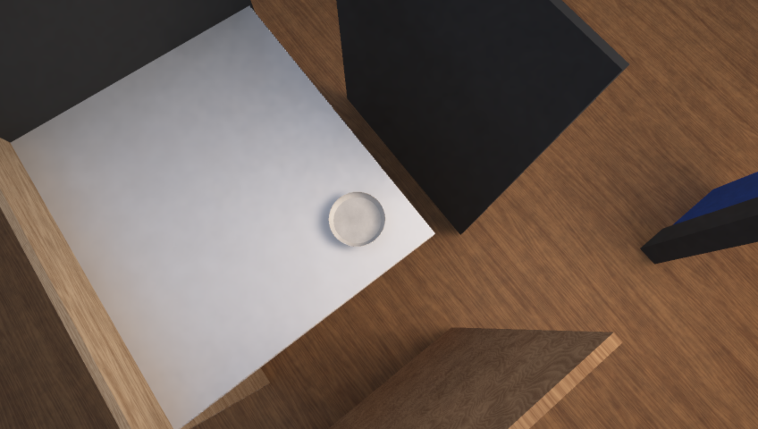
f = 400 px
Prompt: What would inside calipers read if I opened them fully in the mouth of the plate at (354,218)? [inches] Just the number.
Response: 6

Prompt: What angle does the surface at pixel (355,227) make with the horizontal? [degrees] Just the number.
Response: 0

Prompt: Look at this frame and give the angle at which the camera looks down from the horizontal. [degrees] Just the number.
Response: 74

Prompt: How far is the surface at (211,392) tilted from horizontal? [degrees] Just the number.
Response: 0

